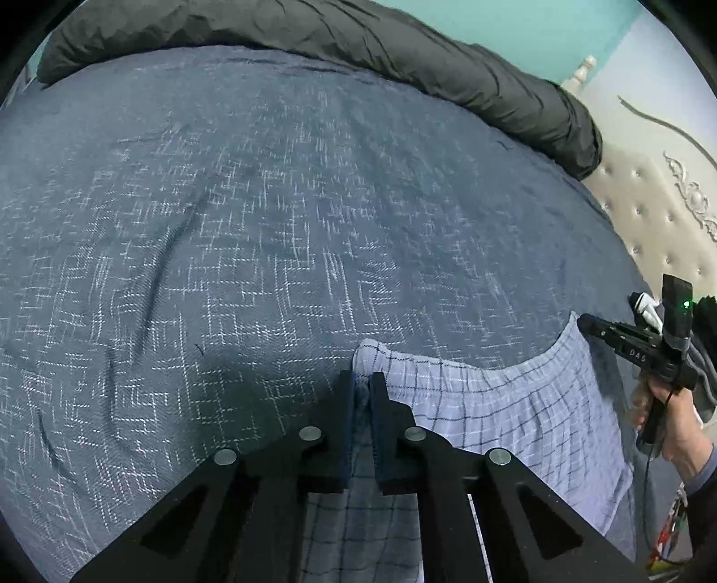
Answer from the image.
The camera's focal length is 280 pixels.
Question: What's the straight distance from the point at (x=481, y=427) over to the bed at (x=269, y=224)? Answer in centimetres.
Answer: about 17.0 centimetres

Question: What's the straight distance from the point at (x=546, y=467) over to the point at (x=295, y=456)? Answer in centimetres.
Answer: about 18.3 centimetres

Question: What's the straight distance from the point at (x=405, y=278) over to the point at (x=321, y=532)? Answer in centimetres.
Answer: about 14.7 centimetres

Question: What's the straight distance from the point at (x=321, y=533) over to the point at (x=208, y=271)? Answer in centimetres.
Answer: about 12.9 centimetres

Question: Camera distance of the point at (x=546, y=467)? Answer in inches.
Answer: about 5.4 inches

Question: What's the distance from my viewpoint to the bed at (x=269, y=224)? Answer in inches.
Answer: about 5.9 inches

